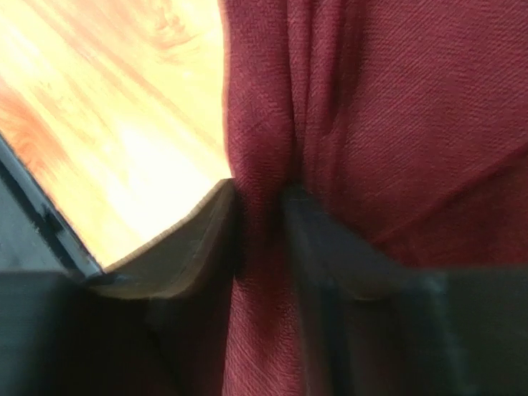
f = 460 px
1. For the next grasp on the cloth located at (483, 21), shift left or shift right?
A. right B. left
A
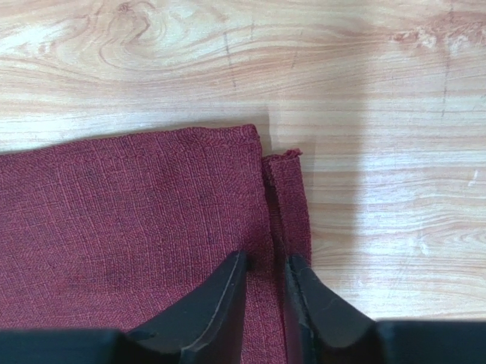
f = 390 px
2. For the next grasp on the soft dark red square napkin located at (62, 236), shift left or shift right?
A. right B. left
B
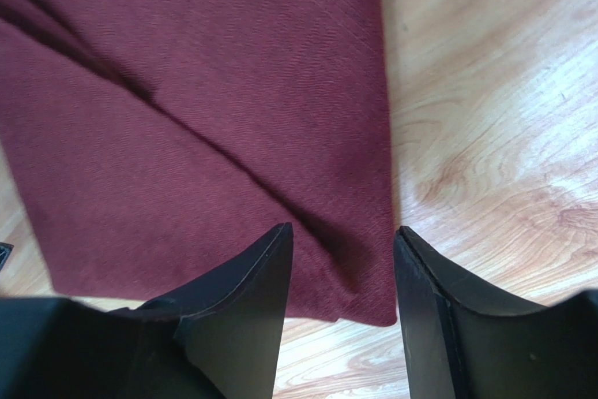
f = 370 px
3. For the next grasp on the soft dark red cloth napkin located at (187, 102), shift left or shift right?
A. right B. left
B
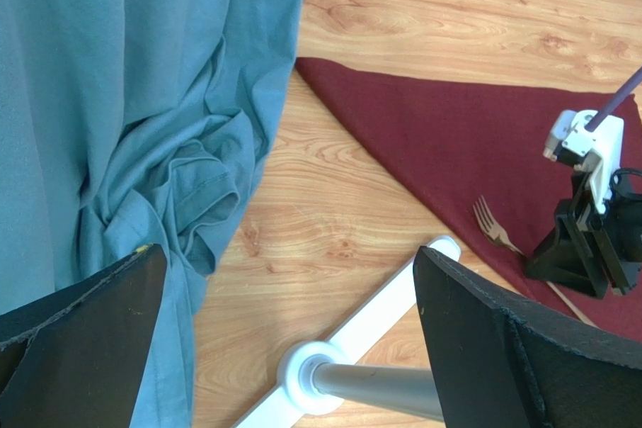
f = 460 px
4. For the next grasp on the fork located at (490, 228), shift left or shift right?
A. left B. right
B
